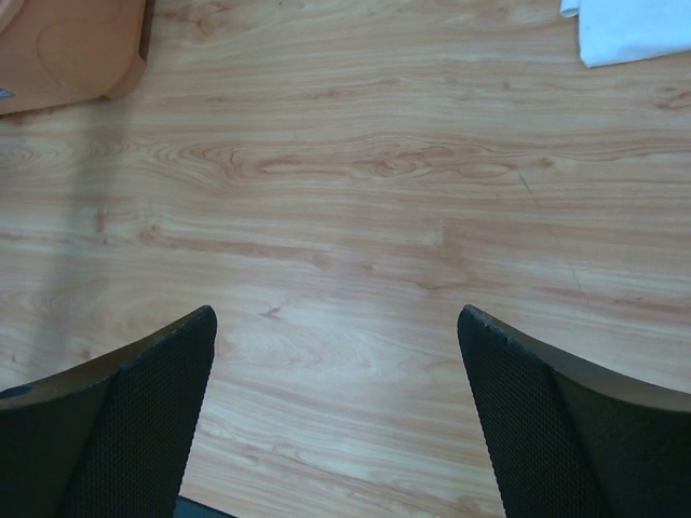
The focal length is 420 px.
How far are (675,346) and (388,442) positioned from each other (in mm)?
238

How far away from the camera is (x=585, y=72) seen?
0.360m

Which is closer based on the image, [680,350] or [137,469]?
[137,469]

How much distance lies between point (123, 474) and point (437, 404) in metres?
0.314

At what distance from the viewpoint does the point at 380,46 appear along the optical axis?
1.427 feet

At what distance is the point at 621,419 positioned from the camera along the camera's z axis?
0.209ft

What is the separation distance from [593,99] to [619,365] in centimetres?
22.2

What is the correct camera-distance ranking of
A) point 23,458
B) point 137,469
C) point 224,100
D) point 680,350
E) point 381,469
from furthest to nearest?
1. point 224,100
2. point 381,469
3. point 680,350
4. point 137,469
5. point 23,458

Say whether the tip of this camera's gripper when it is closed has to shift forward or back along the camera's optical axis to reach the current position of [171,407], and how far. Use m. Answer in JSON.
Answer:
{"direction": "back", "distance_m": 0.040}

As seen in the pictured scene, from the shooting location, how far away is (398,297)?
0.387 m

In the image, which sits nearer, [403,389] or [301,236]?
[403,389]

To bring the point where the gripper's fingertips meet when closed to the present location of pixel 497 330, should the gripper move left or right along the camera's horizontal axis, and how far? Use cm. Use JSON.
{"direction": "right", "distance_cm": 4.5}

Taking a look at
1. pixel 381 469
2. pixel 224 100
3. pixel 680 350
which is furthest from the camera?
pixel 224 100

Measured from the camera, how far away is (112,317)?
50.3cm

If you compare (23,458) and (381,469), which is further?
(381,469)

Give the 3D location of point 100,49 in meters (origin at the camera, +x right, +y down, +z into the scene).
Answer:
(-0.282, -0.245, 0.485)

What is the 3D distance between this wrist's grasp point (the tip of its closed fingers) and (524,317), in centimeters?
25.3

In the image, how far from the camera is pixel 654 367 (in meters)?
0.310

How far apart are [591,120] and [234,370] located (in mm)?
408

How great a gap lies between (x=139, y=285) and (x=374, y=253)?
0.290 meters

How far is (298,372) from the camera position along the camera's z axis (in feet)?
1.343

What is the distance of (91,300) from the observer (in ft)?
1.705

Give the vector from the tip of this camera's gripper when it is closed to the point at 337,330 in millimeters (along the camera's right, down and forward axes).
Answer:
(-2, 50, 253)

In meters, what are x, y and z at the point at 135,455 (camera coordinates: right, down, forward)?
(-0.045, 0.043, 0.090)

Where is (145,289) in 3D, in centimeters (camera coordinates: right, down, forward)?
(-23.2, 3.9, 49.3)

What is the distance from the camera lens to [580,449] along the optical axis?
0.074m
